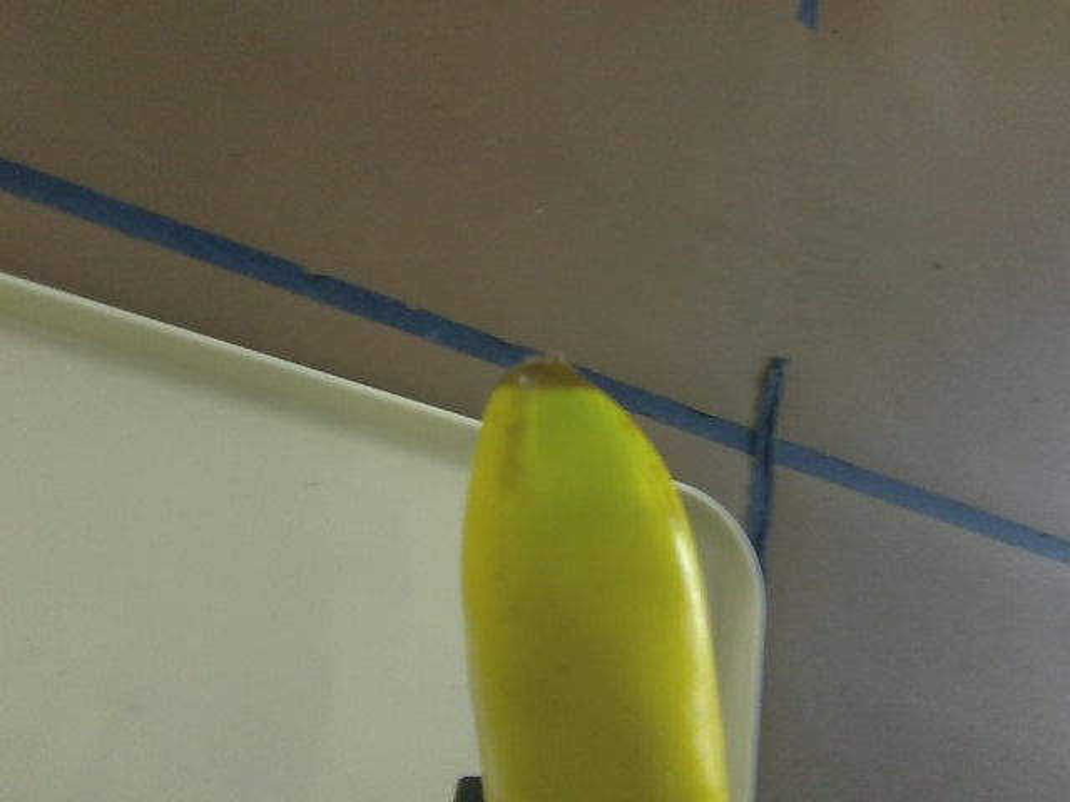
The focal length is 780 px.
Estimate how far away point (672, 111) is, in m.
0.309
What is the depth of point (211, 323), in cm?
22.7
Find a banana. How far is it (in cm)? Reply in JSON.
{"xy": [592, 675], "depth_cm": 10.3}
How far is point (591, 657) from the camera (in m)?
0.103
